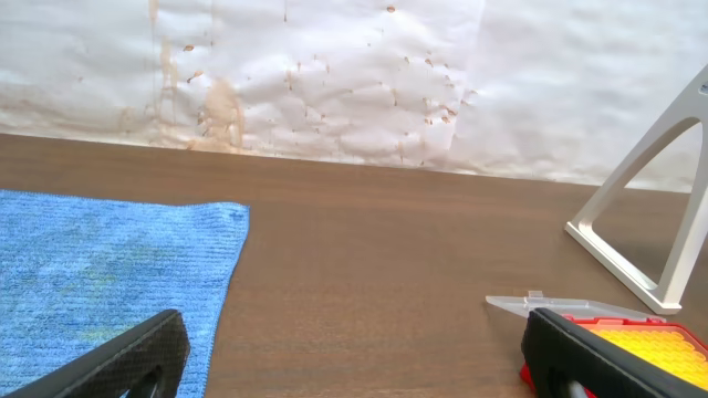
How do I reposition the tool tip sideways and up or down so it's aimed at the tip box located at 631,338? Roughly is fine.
Shift 21 centimetres right and 14 centimetres down.
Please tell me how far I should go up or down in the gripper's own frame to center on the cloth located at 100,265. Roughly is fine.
Move the gripper 13 centimetres down.
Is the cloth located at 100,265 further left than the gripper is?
yep
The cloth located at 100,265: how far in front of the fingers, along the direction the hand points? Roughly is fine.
19 centimetres forward.
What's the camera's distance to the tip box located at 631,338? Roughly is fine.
I'd estimate 27 centimetres.
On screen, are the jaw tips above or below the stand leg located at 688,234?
In the picture, the jaw tips are below the stand leg located at 688,234.
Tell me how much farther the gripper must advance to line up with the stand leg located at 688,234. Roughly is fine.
About 27 centimetres along the axis.
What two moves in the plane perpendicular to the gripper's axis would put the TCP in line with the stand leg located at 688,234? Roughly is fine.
Go 34 centimetres right and 12 centimetres down.
